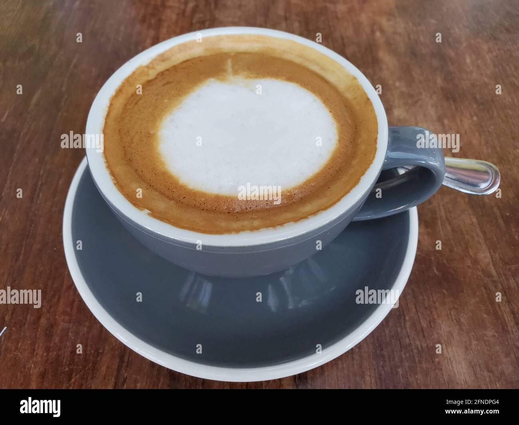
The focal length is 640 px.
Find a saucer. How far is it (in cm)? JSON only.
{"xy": [234, 306], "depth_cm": 24.9}
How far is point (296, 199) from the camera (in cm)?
23.7
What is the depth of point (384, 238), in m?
0.267
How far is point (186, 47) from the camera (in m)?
0.280
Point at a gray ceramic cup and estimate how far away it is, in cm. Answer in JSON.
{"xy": [288, 234], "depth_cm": 21.7}
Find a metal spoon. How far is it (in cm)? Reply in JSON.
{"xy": [470, 175], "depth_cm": 27.7}
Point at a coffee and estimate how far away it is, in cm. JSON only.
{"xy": [238, 134], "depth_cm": 25.0}
